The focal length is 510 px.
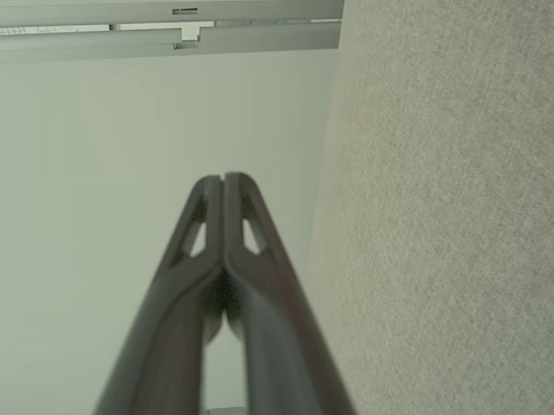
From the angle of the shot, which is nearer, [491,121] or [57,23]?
[491,121]

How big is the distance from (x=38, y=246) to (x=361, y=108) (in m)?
0.654

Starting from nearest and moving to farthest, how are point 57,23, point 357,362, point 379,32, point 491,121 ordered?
point 491,121
point 379,32
point 357,362
point 57,23

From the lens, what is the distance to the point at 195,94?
26.92 inches

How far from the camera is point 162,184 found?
762 mm

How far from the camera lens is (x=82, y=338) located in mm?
941

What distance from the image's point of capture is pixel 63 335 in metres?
0.930

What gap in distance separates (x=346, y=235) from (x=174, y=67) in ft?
1.243

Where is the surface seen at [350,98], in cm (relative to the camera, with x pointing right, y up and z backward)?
(5.1, 7.6, -36.1)

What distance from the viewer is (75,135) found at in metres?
0.692

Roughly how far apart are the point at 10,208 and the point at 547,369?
0.749m

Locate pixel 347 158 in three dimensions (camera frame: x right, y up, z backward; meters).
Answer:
(0.050, 0.035, -0.376)

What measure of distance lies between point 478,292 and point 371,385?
0.171m

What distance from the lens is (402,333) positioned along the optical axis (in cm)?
31.4

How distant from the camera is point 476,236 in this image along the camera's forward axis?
0.750ft

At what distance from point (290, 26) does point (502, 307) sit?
512 mm

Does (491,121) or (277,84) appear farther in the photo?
(277,84)

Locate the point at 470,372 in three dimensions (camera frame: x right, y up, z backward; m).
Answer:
(0.085, -0.073, -0.250)

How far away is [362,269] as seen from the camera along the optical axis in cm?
36.7

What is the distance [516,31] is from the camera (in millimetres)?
187

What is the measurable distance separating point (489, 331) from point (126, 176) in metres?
0.608

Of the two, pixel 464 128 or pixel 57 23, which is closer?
pixel 464 128

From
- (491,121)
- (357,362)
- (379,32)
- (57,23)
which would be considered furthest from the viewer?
(57,23)
